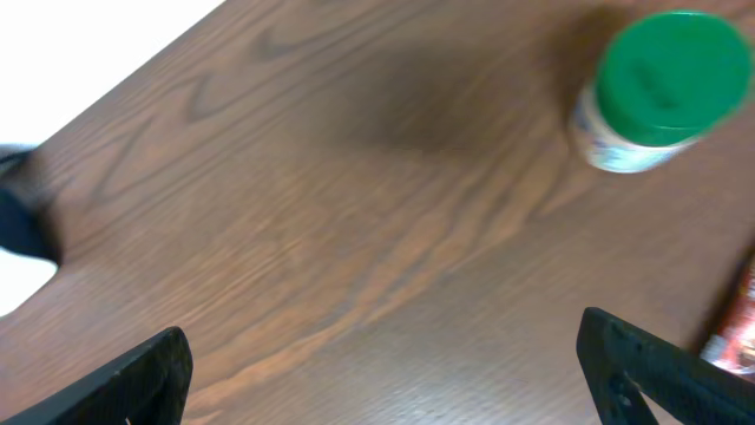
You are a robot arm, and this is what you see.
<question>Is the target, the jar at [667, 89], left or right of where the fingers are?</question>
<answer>Right for the jar at [667, 89].</answer>
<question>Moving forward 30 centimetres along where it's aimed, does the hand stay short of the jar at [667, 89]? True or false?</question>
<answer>False.</answer>
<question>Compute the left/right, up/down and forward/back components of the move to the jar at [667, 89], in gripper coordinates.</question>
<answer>Shift 15.3 centimetres right, 4.7 centimetres up and 13.7 centimetres forward.</answer>
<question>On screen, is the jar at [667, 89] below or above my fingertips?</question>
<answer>In the photo, the jar at [667, 89] is above the fingertips.</answer>
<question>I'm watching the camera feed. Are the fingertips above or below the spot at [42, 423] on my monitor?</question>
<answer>The fingertips appear above the spot at [42, 423] in the 2D image.</answer>
